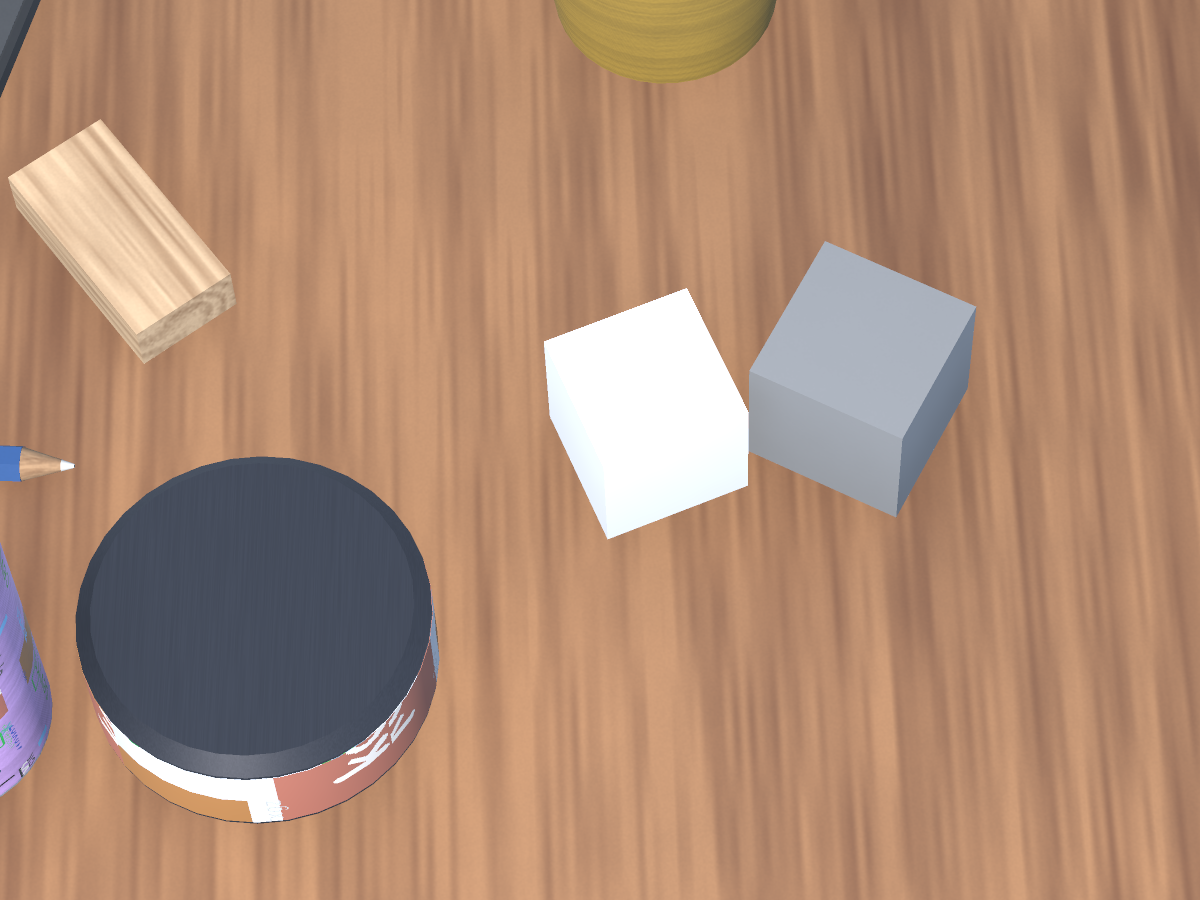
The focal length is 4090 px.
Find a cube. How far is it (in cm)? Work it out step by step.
Location: (647, 413)
Edge pixels: (611, 316), (685, 509)
Size in the image = sqrt((685 - 611)^2 + (509 - 316)^2) = 207 px
Real size: about 5.3 cm
Depth = focal length * real size / size in the image = 4090 * 5.3 / 207 = 104.7 cm
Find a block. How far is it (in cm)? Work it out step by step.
Location: (122, 241)
Edge pixels: (50, 151), (195, 329)
Size in the image = sqrt((195 - 50)^2 + (329 - 151)^2) = 230 px
Real size: about 6.2 cm
Depth = focal length * real size / size in the image = 4090 * 6.2 / 230 = 110.3 cm
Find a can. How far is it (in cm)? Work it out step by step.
Location: (258, 639)
Edge pixels: (215, 463), (303, 816)
Size in the image = sqrt((303 - 215)^2 + (816 - 463)^2) = 364 px
Real size: about 8.8 cm
Depth = focal length * real size / size in the image = 4090 * 8.8 / 364 = 98.9 cm
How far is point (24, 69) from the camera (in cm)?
108.4
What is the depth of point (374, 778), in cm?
97.7
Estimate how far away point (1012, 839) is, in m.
0.97
